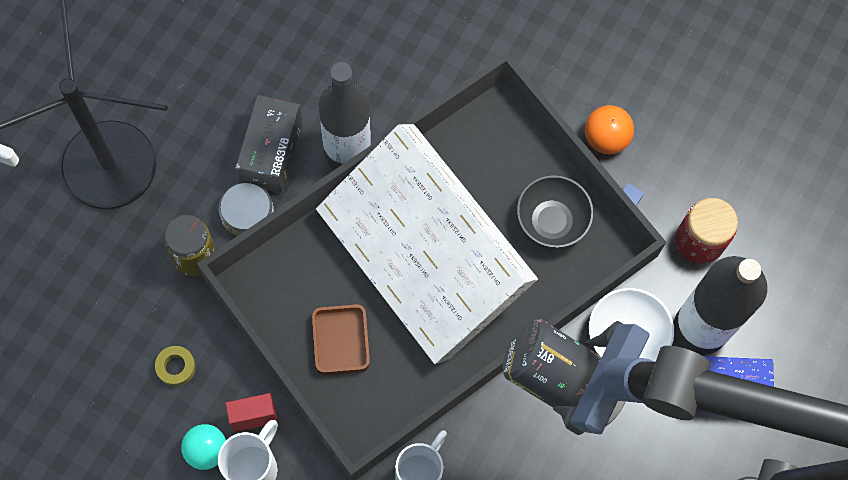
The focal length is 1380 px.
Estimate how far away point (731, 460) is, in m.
2.103
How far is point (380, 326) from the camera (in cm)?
215.4
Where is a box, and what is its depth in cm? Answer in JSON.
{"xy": [269, 143], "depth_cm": 216.9}
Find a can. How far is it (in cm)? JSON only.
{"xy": [244, 206], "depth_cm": 217.7}
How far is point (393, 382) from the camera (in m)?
2.126
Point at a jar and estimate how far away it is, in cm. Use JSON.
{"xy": [706, 230], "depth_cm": 211.1}
